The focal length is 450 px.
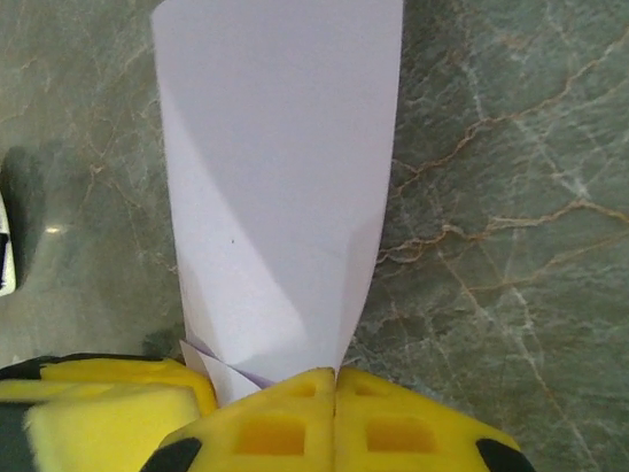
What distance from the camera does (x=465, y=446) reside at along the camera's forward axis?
0.062 m

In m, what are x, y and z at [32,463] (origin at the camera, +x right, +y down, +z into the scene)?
(-0.067, 0.054, 0.111)

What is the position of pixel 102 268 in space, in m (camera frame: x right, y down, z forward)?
(-0.097, 0.015, 0.210)

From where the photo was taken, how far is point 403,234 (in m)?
0.099

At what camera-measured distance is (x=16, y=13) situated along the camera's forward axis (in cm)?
25.4

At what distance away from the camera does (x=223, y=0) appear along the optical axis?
13.1 centimetres

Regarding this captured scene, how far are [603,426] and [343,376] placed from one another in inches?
1.82

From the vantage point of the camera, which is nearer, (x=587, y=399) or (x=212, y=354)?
(x=587, y=399)

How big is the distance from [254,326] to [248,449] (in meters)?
0.065

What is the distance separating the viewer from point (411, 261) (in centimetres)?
9.9

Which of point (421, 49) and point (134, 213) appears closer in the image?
point (421, 49)

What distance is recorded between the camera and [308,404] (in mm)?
75

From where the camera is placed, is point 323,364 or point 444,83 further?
point 323,364

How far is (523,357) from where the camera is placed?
8.4cm

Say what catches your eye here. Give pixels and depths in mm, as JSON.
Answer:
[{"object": "paper", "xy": [277, 156], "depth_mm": 122}]

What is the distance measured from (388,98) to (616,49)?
1.73 inches

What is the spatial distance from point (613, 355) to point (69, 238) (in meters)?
0.238

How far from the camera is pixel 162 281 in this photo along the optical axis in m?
0.174
